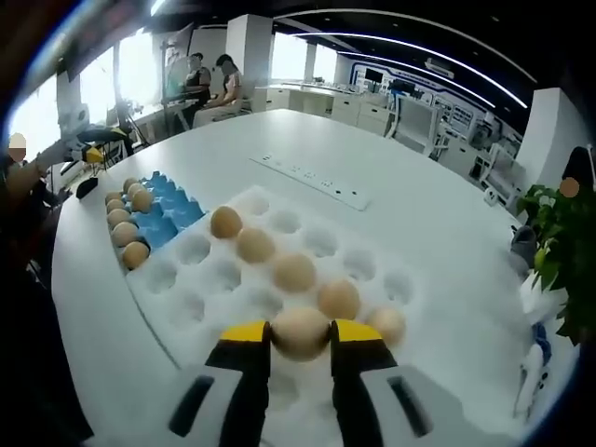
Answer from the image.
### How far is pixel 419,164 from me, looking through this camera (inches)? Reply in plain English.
Along the camera's viewing axis, pixel 419,164 is 22.5 inches out.

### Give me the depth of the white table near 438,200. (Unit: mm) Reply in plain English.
The white table near 438,200 is at a depth of 406 millimetres.

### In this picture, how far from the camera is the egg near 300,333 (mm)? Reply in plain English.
From the lens, the egg near 300,333 is about 93 millimetres away.

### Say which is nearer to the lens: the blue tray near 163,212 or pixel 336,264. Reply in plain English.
Of the blue tray near 163,212 and pixel 336,264, the lower depth value goes to pixel 336,264.

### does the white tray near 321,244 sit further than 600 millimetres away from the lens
no

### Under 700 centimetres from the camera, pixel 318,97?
yes

